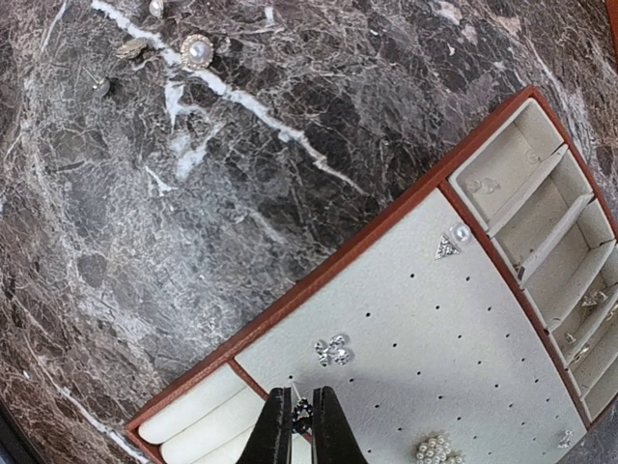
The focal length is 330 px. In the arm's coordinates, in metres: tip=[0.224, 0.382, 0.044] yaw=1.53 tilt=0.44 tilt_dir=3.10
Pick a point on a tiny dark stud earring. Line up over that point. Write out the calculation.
Tiny dark stud earring: at (303, 416)
Spot straight below the gripper: (301, 400)
Error right in the picture ~ 0.001 m
Error up in the picture ~ -0.001 m
Picture right, in the arm's axes = (cos(yaw), sin(yaw)) = (cos(1.53), sin(1.53)) = (0.041, 0.999)
Picture up, in the arm's axes = (-sin(yaw), cos(yaw)) = (-0.999, 0.041)
Move = error right * picture right + error up * picture up = 0.001 * (0.041, 0.999) + (-0.001) * (-0.999, 0.041) = (0.001, 0.001) m
Target = tip + move = (0.224, 0.382) + (0.001, 0.001) = (0.225, 0.383) m
Distance to move = sqrt(0.001**2 + 0.001**2) = 0.001 m
Lined up before the move (within 0.02 m)? 0.001 < 0.02, so yes
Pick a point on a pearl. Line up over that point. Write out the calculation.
Pearl: at (450, 242)
Spot straight below the gripper: (301, 400)
Error right in the picture ~ 0.048 m
Error up in the picture ~ 0.048 m
Picture right, in the arm's axes = (cos(yaw), sin(yaw)) = (cos(1.53), sin(1.53)) = (0.041, 0.999)
Picture up, in the arm's axes = (-sin(yaw), cos(yaw)) = (-0.999, 0.041)
Move = error right * picture right + error up * picture up = 0.048 * (0.041, 0.999) + 0.048 * (-0.999, 0.041) = (-0.046, 0.050) m
Target = tip + move = (0.224, 0.382) + (-0.046, 0.050) = (0.178, 0.432) m
Distance to move = sqrt((-0.046)**2 + 0.050**2) = 0.068 m
Lined up before the move (within 0.02 m)? 0.068 >= 0.02, so no
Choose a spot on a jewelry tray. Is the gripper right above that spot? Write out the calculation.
Jewelry tray: at (425, 319)
Spot straight below the gripper: (301, 400)
Error right in the picture ~ 0.041 m
Error up in the picture ~ 0.023 m
Picture right, in the arm's axes = (cos(yaw), sin(yaw)) = (cos(1.53), sin(1.53)) = (0.041, 0.999)
Picture up, in the arm's axes = (-sin(yaw), cos(yaw)) = (-0.999, 0.041)
Move = error right * picture right + error up * picture up = 0.041 * (0.041, 0.999) + 0.023 * (-0.999, 0.041) = (-0.021, 0.042) m
Target = tip + move = (0.224, 0.382) + (-0.021, 0.042) = (0.203, 0.424) m
Distance to move = sqrt((-0.021)**2 + 0.042**2) = 0.047 m
Lined up (within 0.02 m)? 0.047 >= 0.02, so no
